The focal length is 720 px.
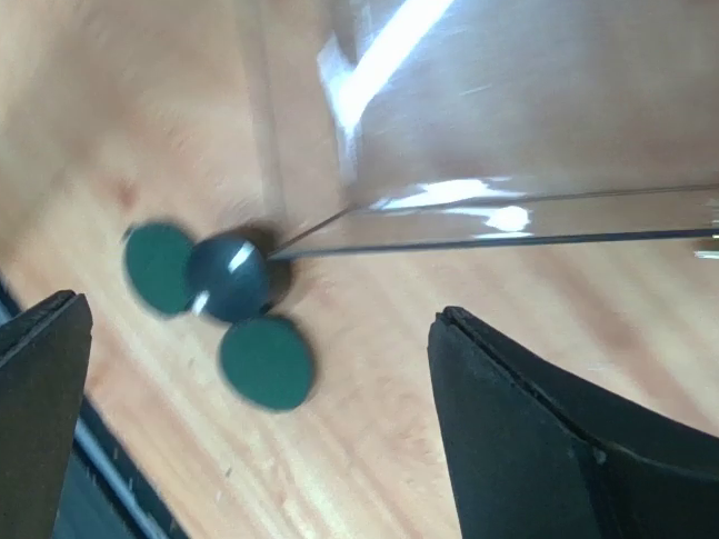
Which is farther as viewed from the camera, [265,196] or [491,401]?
[265,196]

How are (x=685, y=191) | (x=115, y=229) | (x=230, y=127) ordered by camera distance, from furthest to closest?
(x=115, y=229), (x=230, y=127), (x=685, y=191)

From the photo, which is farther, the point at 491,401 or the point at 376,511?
the point at 376,511

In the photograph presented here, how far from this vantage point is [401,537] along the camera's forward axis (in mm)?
372

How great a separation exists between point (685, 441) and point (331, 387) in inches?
11.40

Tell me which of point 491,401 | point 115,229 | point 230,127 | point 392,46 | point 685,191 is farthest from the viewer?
point 115,229

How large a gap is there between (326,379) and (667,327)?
0.155 metres

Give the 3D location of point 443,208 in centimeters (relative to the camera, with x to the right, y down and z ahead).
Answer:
(3.6, -2.8, 32.6)

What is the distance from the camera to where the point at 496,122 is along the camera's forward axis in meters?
0.310

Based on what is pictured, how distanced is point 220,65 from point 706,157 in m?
0.216

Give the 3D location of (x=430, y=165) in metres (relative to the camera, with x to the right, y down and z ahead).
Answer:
(0.030, -0.047, 0.324)

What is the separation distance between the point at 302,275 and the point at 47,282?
0.576ft

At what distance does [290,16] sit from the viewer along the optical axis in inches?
12.97

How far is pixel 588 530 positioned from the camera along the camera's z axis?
0.269 ft

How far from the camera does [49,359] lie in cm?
12.1

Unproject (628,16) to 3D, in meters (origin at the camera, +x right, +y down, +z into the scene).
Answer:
(0.101, -0.097, 0.284)

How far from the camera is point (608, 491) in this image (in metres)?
0.077

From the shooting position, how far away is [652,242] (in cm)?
30.0

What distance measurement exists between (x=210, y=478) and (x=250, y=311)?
12.9 cm

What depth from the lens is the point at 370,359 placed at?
1.167 feet

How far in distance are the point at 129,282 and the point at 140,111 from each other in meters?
0.096

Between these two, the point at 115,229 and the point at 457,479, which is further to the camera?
the point at 115,229

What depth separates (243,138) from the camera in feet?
1.156
